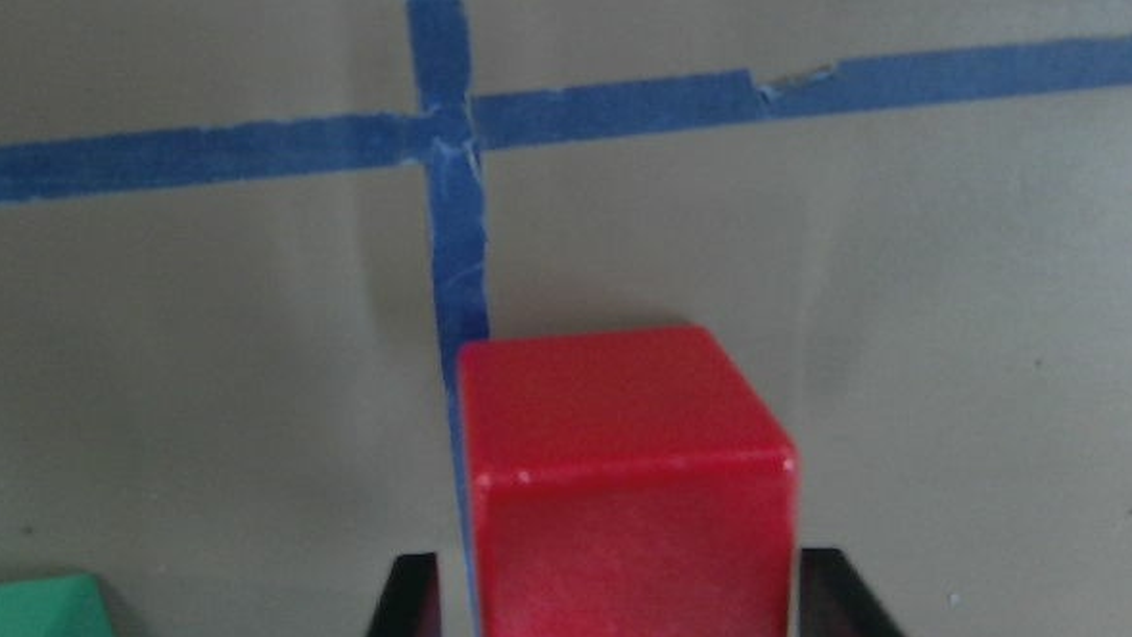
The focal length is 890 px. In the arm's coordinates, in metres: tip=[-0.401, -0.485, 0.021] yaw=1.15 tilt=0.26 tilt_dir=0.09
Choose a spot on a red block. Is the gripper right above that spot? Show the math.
Red block: pixel (632, 472)
Spot straight below the gripper: (615, 594)
Gap right in the picture ≈ -0.001 m
Gap up in the picture ≈ 0.036 m
Picture right, in the arm's axes = (cos(yaw), sin(yaw)) = (cos(1.15), sin(1.15)) = (0.408, 0.913)
Picture up, in the arm's axes = (-sin(yaw), cos(yaw)) = (-0.913, 0.408)
Move = gap right × picture right + gap up × picture up = -0.001 × (0.408, 0.913) + 0.036 × (-0.913, 0.408) = (-0.033, 0.014) m
New position = tip + move = (-0.401, -0.485) + (-0.033, 0.014) = (-0.434, -0.471) m
Distance to move = √((-0.033)² + 0.014²) = 0.036 m
Lined up (within 0.02 m)? 0.036 ≥ 0.02, so no
